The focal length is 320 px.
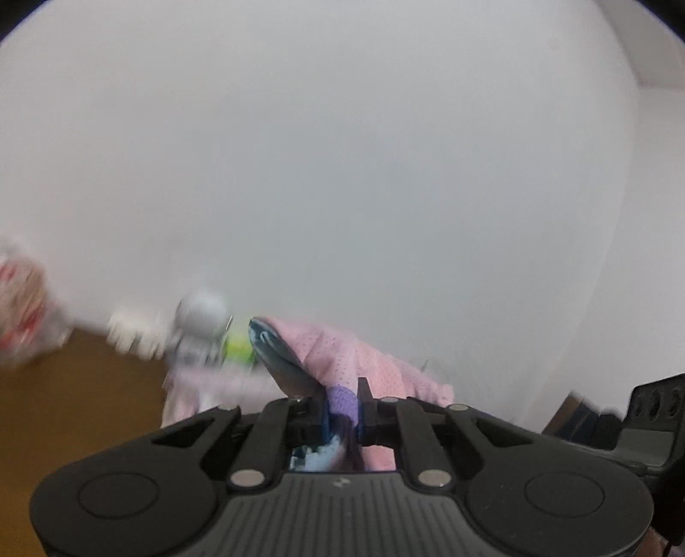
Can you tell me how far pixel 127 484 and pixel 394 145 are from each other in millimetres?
579

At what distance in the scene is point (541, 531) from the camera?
38 mm

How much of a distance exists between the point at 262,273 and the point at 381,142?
0.306 m

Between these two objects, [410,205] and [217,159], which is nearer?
[217,159]

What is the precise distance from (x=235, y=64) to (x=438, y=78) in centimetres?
37.5

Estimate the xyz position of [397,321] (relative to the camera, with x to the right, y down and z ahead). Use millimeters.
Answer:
(115, 25, 658)

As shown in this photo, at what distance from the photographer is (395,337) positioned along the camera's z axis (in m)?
0.673

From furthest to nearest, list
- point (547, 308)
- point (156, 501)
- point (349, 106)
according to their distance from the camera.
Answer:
1. point (547, 308)
2. point (349, 106)
3. point (156, 501)

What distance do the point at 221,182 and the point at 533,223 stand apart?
0.752 m

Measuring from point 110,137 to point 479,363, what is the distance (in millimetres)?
982

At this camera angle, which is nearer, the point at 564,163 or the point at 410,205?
the point at 410,205

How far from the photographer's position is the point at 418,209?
1.883ft

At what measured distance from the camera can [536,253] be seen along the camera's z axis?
766mm

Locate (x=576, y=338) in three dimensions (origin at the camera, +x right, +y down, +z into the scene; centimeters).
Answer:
(96.2, 11.9, 104.7)

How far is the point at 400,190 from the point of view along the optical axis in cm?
54.5

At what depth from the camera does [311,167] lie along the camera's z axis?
0.472 meters

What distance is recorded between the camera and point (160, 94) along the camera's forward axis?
33.2 centimetres

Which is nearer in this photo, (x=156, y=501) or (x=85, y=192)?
(x=156, y=501)

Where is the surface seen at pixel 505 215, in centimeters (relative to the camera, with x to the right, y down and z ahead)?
(38.9, -22.5, 66.8)

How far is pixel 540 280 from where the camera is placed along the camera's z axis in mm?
819

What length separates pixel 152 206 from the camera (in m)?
0.397

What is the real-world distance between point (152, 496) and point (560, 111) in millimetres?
1071

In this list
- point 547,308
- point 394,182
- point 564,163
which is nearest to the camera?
point 394,182
